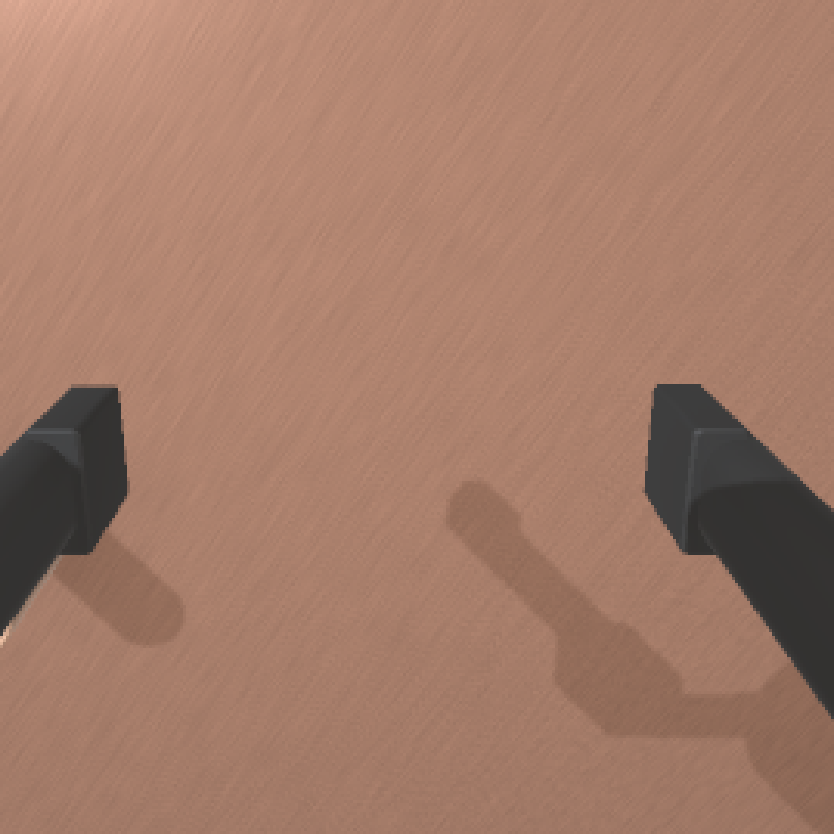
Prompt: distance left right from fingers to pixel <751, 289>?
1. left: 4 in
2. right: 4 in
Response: 2

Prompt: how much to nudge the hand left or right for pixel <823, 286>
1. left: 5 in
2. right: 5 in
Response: 2

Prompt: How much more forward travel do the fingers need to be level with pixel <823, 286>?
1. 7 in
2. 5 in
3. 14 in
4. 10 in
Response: 2

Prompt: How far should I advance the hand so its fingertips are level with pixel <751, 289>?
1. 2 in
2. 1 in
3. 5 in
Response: 3

